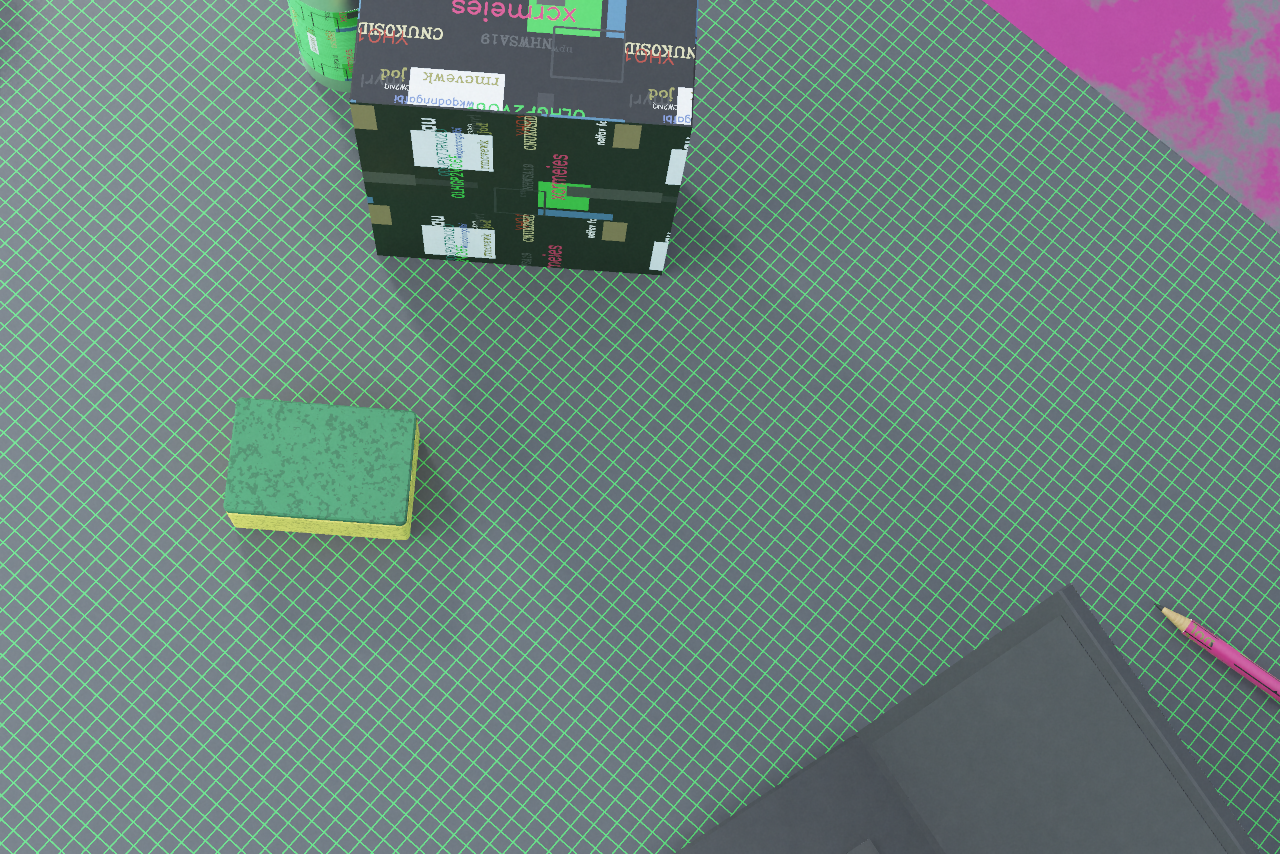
Quick one: depth of the sponge seen at <322, 468>, in metres?
Answer:
1.055 metres.
What distance separates the box seen at <525, 128> from the camera, in metres?
Answer:
0.955 metres.
i need the depth for the spot at pixel <994, 584>
Give it in metres.
Answer:
1.102 metres.
Of the spot at pixel <552, 33> and the spot at pixel <349, 72>, which has the smaller depth?
Answer:
The spot at pixel <552, 33>.
How far off is the spot at pixel <774, 20> from whoever took this picture, in metres?
Answer:
1.184 metres.
